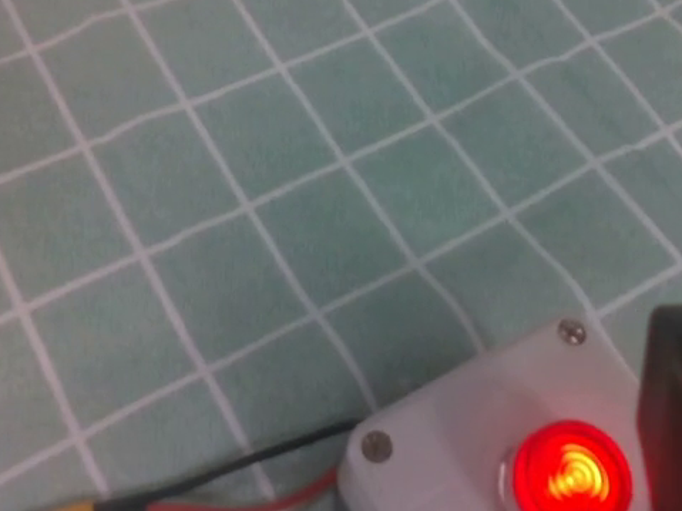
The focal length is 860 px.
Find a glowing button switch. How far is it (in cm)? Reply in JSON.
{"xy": [571, 477], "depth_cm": 18.0}
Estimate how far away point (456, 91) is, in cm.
32.4
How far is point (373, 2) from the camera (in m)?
0.34
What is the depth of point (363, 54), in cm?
32.8
